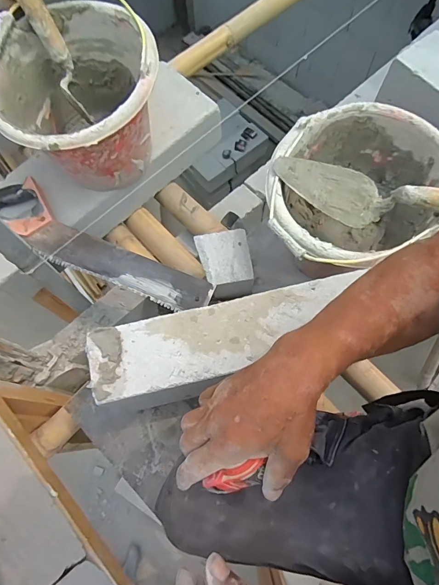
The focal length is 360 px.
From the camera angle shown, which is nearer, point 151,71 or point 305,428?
point 305,428

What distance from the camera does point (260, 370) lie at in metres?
0.287

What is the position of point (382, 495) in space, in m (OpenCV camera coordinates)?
(0.170, 0.213, 0.352)

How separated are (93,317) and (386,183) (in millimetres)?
670

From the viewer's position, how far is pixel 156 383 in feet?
1.480

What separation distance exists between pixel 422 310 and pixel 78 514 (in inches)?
19.33

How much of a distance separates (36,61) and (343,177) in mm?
595

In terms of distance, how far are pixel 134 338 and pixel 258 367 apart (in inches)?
9.20

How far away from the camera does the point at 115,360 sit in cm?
46.4

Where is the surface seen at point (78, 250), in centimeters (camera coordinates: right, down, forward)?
(-26.8, -7.6, 68.6)

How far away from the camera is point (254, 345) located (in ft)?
1.522

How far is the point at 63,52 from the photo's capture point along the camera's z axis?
2.199 ft

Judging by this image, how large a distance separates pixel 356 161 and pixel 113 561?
0.761 m

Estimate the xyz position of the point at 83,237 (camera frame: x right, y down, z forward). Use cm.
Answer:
(-26.0, -10.1, 69.4)

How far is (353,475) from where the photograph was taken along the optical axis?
1.181ft

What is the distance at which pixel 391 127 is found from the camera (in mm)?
625

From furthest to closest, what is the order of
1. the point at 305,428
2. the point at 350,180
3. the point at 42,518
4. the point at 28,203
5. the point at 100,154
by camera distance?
the point at 28,203 → the point at 100,154 → the point at 350,180 → the point at 42,518 → the point at 305,428

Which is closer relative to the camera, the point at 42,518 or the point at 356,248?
the point at 42,518

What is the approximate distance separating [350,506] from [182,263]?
59.0cm

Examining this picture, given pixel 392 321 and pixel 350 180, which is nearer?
pixel 392 321

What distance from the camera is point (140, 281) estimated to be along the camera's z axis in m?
0.653

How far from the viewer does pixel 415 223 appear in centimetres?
61.9

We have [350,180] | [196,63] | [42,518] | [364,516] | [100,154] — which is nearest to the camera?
[364,516]
